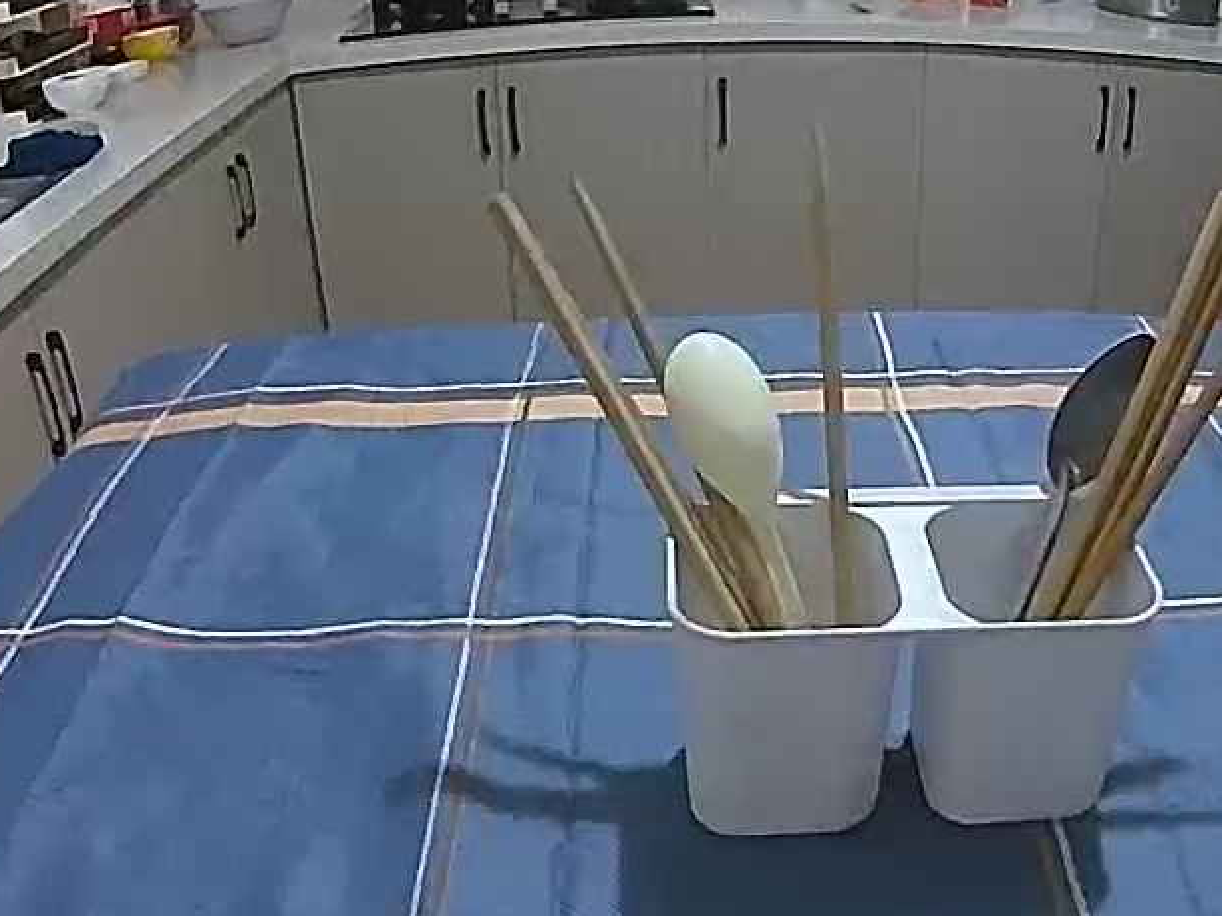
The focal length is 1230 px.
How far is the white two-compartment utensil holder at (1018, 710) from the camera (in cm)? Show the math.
Real size ≈ 14.6 cm
Opposite edges: (678, 672), (1144, 644)
Size in pixels = √((1144 − 678)² + (672 − 644)²) = 467 px
Distance = focal length × real size ÷ size in pixels = 1230 × 14.6 ÷ 467 = 38.5 cm
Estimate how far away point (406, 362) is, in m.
0.747
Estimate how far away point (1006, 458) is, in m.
0.636
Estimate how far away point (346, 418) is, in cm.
68.5
